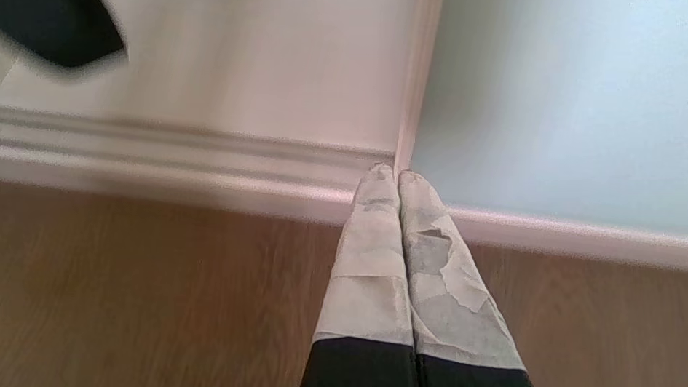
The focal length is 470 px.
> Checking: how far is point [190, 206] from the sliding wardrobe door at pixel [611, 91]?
It comes to 62 cm.
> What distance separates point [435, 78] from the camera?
Approximately 46 cm.
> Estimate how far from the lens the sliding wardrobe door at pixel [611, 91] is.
Maybe 44 cm.
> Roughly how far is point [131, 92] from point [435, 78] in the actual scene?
Straight line: 57 cm.
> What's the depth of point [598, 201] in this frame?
Point [598, 201] sits about 62 cm away.
